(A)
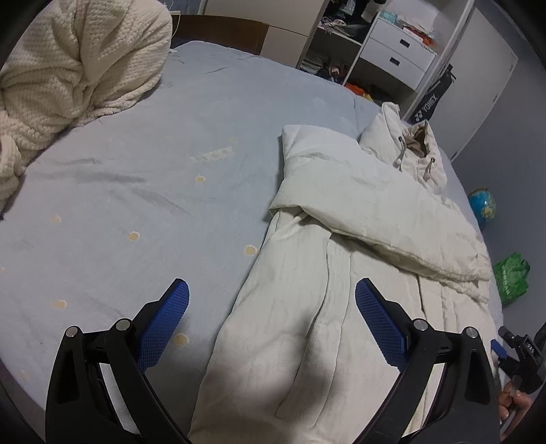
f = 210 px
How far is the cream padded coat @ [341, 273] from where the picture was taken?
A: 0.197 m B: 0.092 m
A
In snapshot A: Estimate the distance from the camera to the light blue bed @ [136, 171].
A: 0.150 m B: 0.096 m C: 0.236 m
C
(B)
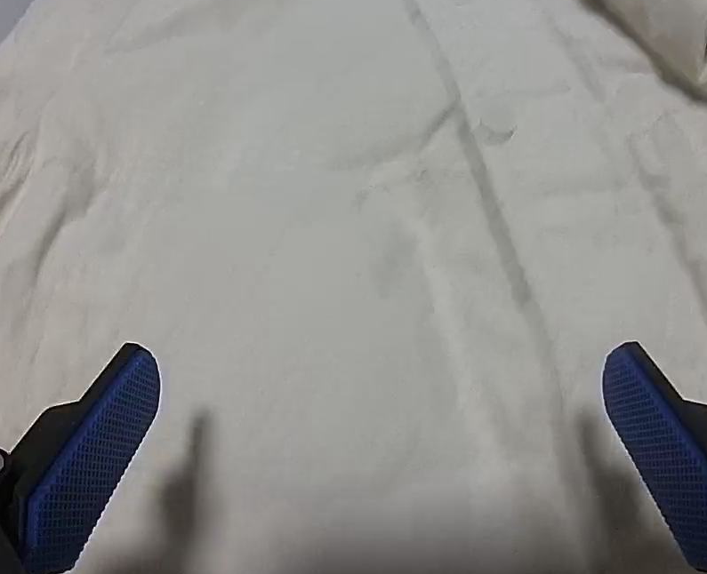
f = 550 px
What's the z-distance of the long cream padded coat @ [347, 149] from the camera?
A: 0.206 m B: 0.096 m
A
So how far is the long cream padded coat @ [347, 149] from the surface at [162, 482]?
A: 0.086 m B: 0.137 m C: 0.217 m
B
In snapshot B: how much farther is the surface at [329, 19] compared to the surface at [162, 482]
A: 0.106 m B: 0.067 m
A
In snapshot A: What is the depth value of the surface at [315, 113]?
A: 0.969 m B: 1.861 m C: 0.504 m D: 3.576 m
C
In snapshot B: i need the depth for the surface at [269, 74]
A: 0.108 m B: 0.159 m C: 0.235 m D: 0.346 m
C
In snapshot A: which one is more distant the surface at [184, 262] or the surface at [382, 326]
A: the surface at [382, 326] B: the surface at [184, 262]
B
